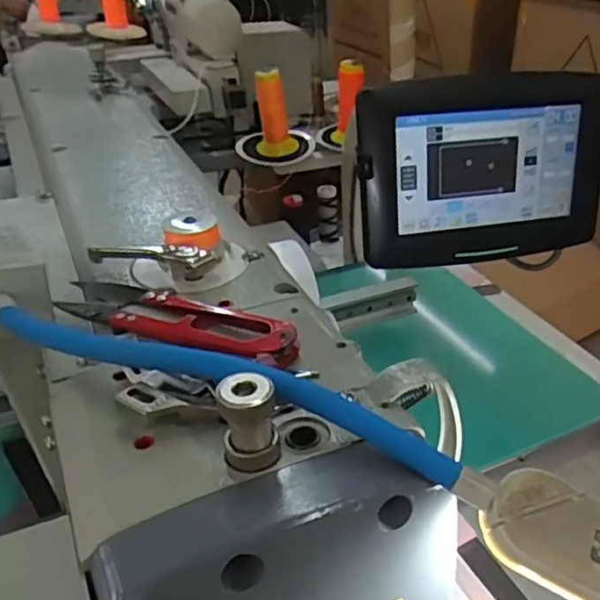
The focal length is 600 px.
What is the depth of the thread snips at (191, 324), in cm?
24.1
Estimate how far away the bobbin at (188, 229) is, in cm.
27.8
